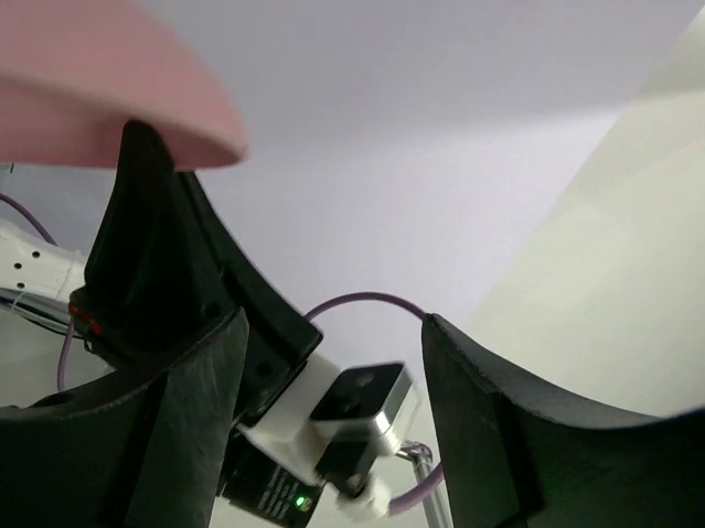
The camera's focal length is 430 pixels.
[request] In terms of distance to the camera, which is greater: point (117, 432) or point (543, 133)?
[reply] point (543, 133)
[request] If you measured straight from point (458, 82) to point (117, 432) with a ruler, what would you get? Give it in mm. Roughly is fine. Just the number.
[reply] 741
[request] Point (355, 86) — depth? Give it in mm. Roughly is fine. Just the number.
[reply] 686
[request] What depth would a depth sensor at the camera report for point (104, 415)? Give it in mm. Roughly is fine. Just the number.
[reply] 64
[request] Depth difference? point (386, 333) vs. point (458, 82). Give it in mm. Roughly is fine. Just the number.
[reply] 206
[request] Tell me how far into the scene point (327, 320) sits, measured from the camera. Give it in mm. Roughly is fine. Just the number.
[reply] 877
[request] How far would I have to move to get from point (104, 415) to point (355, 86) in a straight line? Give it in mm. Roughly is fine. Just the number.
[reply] 694
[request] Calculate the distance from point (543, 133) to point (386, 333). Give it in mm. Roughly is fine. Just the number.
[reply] 481
